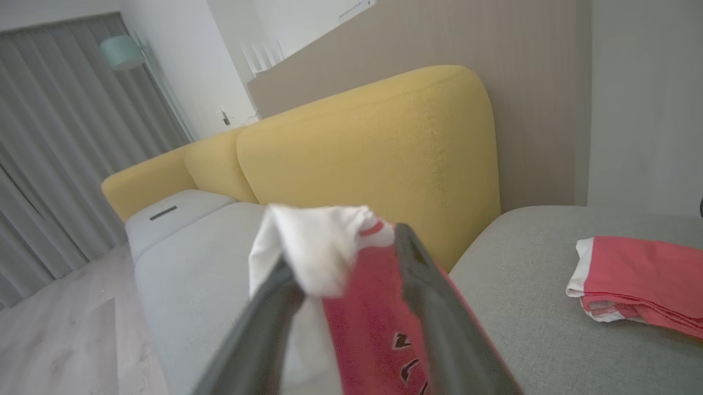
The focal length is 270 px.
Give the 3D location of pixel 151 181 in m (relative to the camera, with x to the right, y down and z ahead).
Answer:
(-1.654, -0.231, 2.178)

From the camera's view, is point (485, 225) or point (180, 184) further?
point (180, 184)

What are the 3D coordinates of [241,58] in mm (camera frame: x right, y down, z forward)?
(-635, -876, 1534)

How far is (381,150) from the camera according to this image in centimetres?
63.7

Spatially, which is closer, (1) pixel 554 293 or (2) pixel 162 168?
(1) pixel 554 293

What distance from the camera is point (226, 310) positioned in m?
0.57

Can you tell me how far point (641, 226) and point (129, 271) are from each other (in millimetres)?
2707

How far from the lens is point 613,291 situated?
0.28 m

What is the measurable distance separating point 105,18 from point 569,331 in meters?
4.07

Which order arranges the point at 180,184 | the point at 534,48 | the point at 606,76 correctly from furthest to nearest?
the point at 180,184 → the point at 606,76 → the point at 534,48

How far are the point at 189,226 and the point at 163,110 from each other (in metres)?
2.48

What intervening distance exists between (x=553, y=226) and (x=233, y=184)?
1.49m

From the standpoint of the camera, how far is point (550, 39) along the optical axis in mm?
565

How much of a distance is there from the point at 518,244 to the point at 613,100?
0.66 m

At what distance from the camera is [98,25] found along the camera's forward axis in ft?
8.17

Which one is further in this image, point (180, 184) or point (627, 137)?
point (180, 184)

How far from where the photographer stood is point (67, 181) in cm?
244.0

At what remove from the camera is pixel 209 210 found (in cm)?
134.8

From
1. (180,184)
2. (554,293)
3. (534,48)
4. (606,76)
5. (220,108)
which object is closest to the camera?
(554,293)

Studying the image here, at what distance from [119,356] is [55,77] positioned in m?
2.83

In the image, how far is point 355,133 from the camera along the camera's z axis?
682mm

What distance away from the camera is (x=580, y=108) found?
0.62m

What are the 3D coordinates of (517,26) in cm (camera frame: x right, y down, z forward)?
(37.8, -42.1, 59.3)
